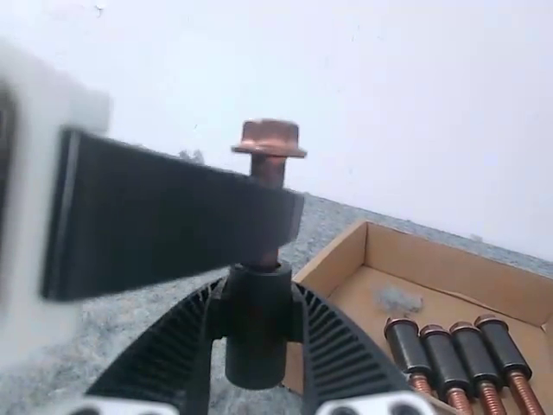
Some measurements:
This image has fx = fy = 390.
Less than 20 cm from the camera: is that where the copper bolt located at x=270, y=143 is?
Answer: Yes
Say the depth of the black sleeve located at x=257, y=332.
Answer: Around 10.9 cm
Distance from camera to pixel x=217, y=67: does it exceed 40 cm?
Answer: Yes
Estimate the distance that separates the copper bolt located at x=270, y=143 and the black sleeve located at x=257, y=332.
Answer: Around 5.2 cm
